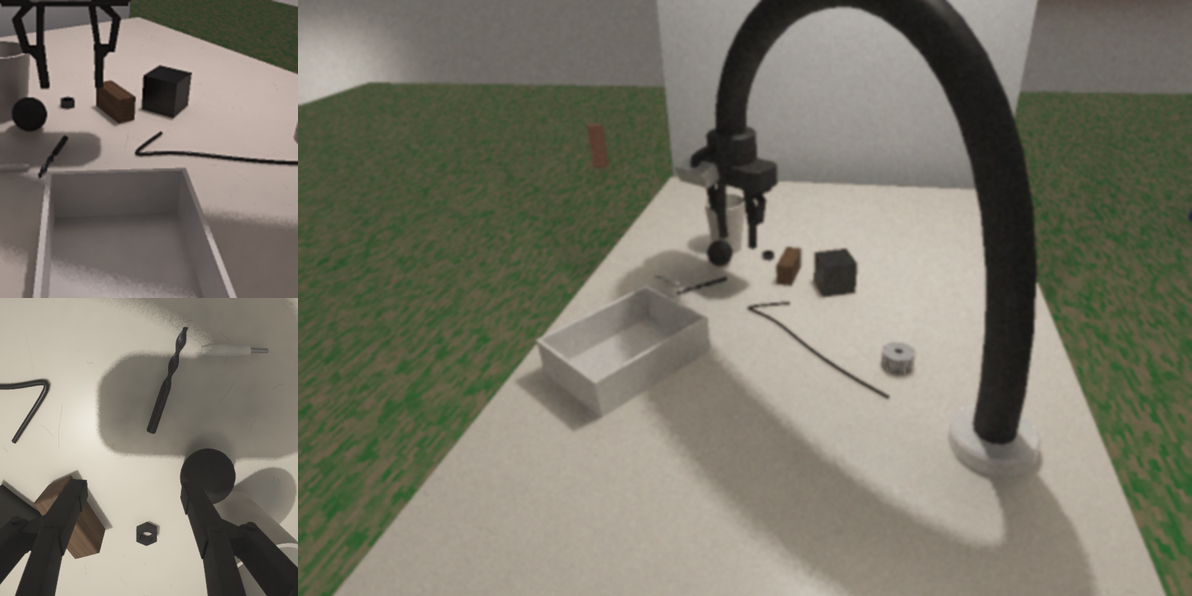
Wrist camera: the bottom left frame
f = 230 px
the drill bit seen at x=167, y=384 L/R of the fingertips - Right.
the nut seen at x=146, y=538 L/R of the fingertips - Right.
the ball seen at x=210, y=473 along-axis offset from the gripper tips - 22 mm.
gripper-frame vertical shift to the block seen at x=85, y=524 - Down: 56 mm.
